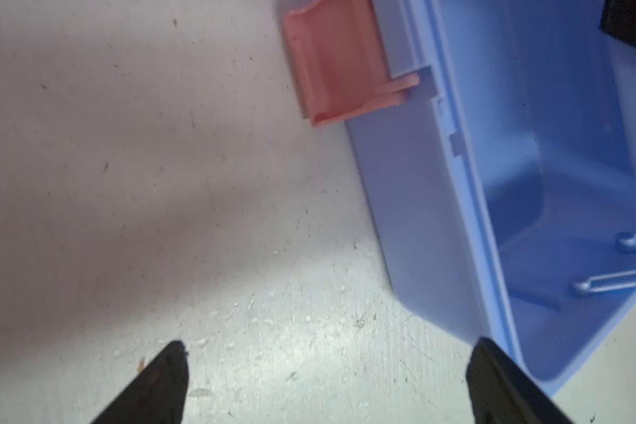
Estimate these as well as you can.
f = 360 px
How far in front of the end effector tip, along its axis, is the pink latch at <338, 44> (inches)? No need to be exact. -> About 3 in.
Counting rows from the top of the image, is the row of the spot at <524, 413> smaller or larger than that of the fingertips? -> Larger.
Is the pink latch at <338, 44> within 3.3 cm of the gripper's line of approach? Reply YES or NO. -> NO.
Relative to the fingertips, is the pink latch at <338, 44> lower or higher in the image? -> Higher.
